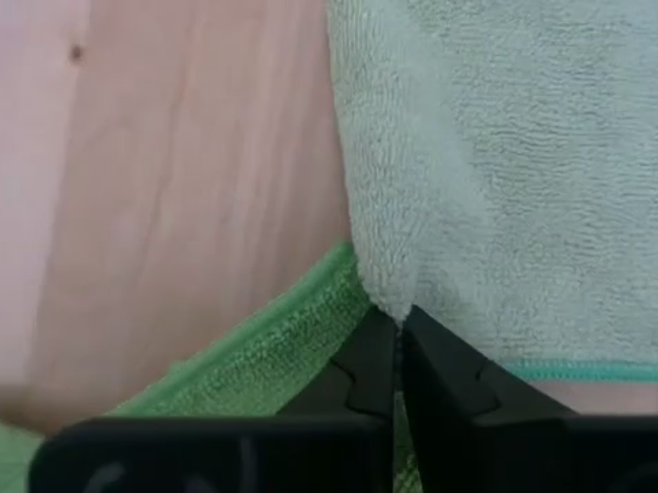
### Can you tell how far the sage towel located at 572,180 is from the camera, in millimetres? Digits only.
130

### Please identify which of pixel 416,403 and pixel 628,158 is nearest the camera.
pixel 416,403

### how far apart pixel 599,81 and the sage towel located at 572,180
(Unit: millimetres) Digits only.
32

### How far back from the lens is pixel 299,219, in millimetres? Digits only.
130

